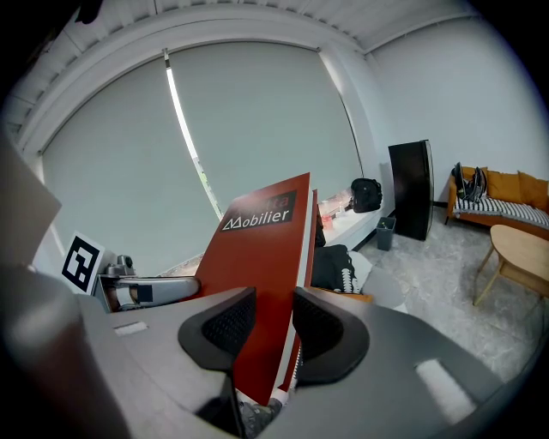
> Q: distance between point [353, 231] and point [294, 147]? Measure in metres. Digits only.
0.977
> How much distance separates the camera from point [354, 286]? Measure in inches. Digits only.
25.4
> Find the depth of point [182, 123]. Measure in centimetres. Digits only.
65.4
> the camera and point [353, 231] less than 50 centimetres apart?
no
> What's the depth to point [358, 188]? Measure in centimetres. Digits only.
129.6
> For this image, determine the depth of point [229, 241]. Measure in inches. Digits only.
6.5
